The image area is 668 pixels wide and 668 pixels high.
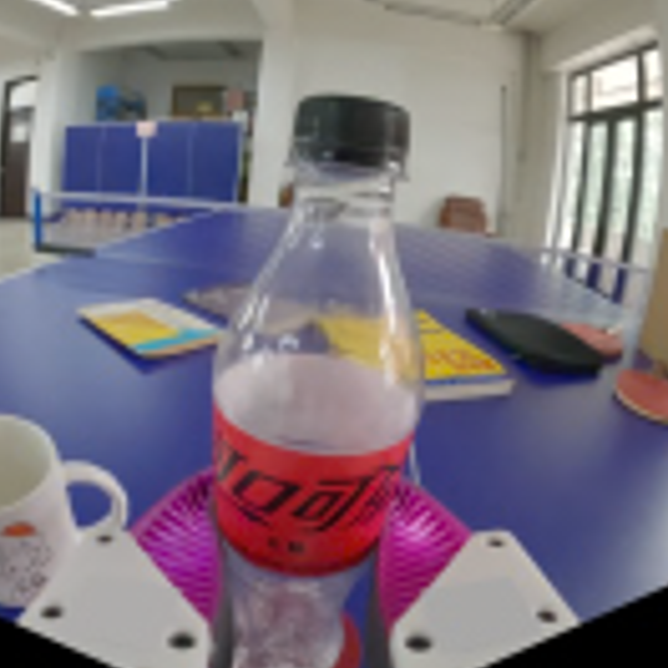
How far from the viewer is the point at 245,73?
737.2cm

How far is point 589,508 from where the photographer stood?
1.047ft

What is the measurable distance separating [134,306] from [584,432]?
2.211ft

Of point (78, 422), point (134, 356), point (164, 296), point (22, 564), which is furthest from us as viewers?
point (164, 296)

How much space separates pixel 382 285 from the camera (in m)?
0.12

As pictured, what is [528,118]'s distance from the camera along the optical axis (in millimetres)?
5600

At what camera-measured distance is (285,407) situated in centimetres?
11.4

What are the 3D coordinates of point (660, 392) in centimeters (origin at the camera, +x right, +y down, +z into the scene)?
(52.1, 10.3, 55.1)

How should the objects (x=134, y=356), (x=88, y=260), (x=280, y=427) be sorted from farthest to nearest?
1. (x=88, y=260)
2. (x=134, y=356)
3. (x=280, y=427)

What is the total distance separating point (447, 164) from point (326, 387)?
21.276ft

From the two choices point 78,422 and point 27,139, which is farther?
point 27,139

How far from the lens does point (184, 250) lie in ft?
3.94

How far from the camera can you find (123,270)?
2.987 feet

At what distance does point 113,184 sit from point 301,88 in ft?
10.39

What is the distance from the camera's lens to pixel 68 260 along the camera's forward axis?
0.96 m

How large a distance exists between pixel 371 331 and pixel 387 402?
1.9cm

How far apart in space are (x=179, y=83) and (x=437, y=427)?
9182 mm

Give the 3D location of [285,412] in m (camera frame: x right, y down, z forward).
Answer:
(-0.012, 0.021, 0.114)

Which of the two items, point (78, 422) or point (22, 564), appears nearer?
point (22, 564)

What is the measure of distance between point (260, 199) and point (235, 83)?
3.56 meters

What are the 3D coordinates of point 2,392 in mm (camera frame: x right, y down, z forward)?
(-349, 70, 371)

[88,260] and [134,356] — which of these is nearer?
[134,356]

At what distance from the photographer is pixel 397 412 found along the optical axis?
0.389 ft
